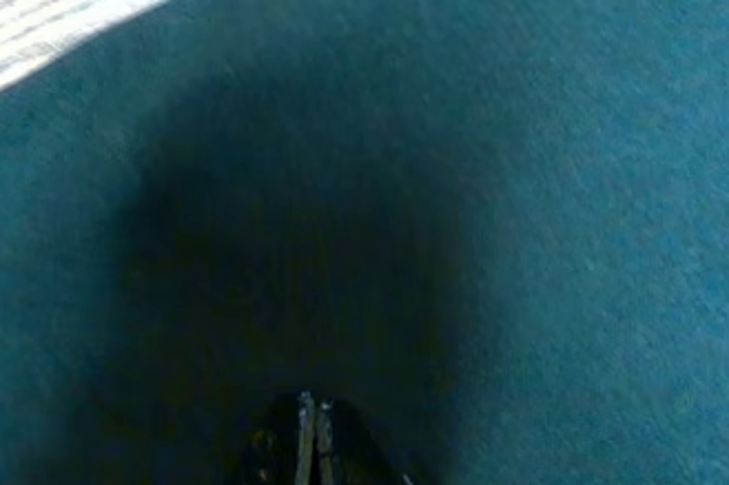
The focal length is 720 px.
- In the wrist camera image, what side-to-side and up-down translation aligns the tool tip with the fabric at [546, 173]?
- 3cm to the right, 3cm up
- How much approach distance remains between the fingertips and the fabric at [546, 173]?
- Roughly 2cm
